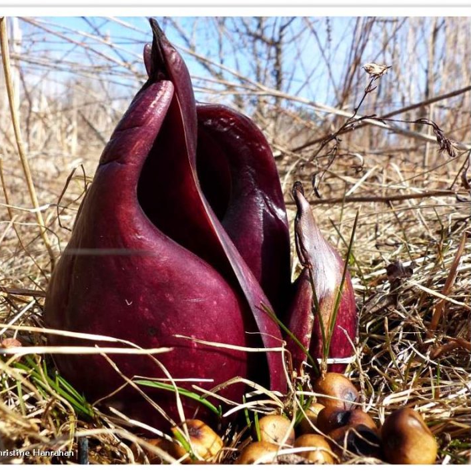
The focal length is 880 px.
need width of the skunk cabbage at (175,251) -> 2.7 inches or so.
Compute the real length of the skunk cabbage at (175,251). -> 4.9 inches.
